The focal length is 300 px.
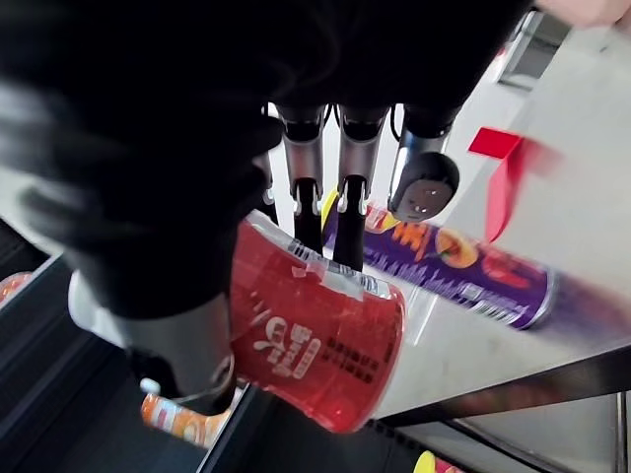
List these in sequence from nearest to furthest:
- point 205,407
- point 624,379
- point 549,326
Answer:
1. point 205,407
2. point 624,379
3. point 549,326

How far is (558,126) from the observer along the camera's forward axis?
389 millimetres

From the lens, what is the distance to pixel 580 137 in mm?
314

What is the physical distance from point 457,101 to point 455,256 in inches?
5.99

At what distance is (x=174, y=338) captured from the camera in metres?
0.068

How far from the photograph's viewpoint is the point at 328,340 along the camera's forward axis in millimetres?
94

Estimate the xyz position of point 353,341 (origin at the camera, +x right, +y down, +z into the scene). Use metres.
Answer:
(0.015, 0.029, 0.095)

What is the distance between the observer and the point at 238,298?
0.092 metres

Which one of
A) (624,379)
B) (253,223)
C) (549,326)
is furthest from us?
(549,326)

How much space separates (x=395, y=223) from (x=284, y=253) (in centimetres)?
13.8

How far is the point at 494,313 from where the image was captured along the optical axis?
0.218 metres

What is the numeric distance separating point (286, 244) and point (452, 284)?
158 mm

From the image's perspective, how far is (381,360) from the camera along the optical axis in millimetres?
95

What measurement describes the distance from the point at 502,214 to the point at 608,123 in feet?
0.595

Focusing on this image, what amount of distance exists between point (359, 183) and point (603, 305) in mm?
165

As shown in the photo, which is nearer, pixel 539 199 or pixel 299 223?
pixel 299 223

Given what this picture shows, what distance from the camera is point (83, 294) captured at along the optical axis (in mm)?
77

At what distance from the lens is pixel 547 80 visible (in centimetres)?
53.2

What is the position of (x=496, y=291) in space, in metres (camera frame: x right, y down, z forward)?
(0.133, 0.029, 0.210)

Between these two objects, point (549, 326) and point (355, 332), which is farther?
point (549, 326)

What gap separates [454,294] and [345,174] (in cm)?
13.4

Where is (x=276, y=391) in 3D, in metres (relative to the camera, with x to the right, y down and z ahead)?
(-0.010, 0.047, 0.098)

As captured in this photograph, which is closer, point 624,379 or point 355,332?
point 355,332
